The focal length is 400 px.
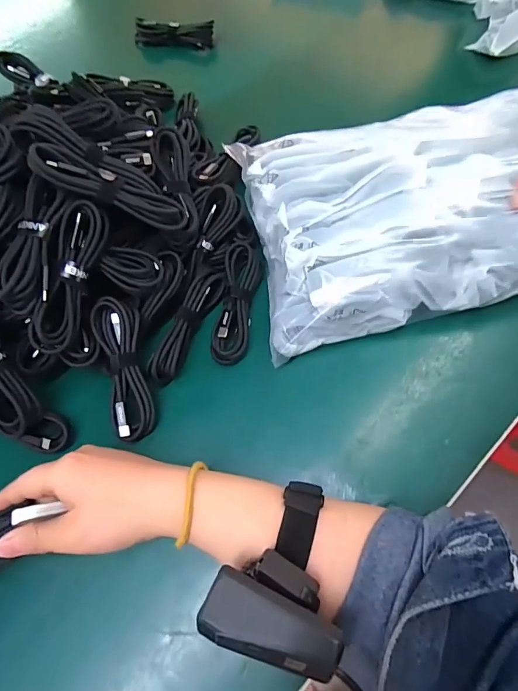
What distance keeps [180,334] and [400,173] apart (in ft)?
0.728

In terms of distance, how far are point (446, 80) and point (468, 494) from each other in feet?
3.541

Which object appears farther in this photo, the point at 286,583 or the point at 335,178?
the point at 335,178

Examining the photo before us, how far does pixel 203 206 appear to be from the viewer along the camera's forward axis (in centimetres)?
35.2

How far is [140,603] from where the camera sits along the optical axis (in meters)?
0.338

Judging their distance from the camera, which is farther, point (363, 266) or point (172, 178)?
point (172, 178)

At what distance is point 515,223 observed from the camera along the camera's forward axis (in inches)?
12.01

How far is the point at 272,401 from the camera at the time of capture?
0.376 meters

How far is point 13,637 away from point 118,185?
13.68 inches

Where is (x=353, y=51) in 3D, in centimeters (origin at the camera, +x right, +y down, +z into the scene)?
(16.1, -50.0, 67.9)

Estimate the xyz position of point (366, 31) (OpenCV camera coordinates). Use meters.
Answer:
(0.176, -0.513, 0.652)

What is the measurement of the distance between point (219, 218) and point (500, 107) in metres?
0.270

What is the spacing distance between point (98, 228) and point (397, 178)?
236mm

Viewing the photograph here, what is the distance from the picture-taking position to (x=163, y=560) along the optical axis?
0.356m

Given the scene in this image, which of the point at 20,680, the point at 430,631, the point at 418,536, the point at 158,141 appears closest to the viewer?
the point at 430,631

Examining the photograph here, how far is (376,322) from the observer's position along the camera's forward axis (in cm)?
33.1

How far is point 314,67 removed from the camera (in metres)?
0.712

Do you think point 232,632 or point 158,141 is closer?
point 232,632

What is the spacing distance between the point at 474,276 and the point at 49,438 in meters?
0.359

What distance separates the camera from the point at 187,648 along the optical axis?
0.329 metres

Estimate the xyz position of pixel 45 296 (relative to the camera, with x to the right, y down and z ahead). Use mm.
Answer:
(-151, -35, 282)

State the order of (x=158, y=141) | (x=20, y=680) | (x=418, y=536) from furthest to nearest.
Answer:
(x=158, y=141) → (x=20, y=680) → (x=418, y=536)

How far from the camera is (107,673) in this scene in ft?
1.017
